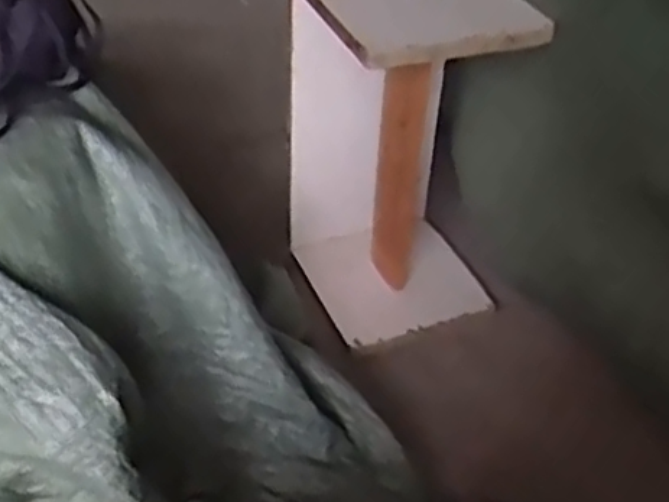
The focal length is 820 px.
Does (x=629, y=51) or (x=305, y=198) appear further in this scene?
(x=305, y=198)

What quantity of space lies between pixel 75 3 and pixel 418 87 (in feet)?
1.17

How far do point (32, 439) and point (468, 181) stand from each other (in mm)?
658

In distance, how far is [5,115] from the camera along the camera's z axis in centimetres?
70.9

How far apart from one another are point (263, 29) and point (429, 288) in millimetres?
648

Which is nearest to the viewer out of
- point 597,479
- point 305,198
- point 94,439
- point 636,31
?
point 94,439

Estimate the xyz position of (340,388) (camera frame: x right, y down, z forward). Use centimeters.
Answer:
(0.6, 14.7, 88.2)

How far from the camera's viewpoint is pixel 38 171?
0.70 meters

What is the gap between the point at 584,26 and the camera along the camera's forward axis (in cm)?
76.5

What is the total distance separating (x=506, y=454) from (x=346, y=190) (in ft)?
1.26

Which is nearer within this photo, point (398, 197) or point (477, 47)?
point (477, 47)

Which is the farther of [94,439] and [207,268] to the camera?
[207,268]

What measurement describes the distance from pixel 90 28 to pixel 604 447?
712mm

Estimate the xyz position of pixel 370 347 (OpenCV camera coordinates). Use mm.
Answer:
(45, 119, 1010)

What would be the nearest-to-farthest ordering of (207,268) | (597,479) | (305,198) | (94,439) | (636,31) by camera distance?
(94,439) < (636,31) < (207,268) < (597,479) < (305,198)

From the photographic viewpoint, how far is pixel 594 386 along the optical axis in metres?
0.94

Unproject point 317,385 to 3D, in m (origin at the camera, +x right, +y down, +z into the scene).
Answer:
(-0.019, 0.146, 0.892)

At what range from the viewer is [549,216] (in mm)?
983

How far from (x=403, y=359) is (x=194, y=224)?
34.1cm

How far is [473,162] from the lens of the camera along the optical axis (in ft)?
3.47

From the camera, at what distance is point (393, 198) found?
1.01 metres

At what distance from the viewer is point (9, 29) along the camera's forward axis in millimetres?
725

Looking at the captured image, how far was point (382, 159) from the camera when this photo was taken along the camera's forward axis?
99.9 cm
